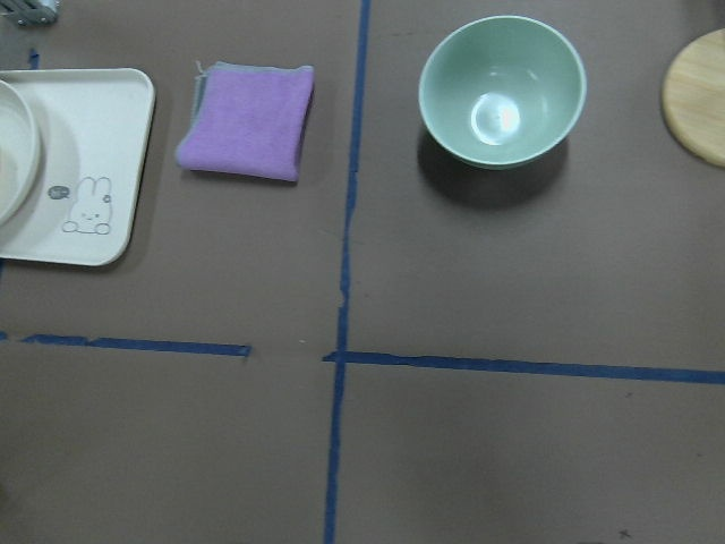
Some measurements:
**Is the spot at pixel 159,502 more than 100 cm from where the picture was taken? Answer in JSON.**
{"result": false}

